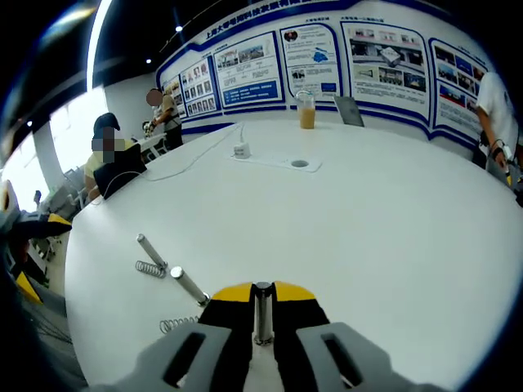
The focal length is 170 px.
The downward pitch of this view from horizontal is 33 deg.
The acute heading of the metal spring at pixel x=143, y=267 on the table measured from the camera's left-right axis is 8 deg.
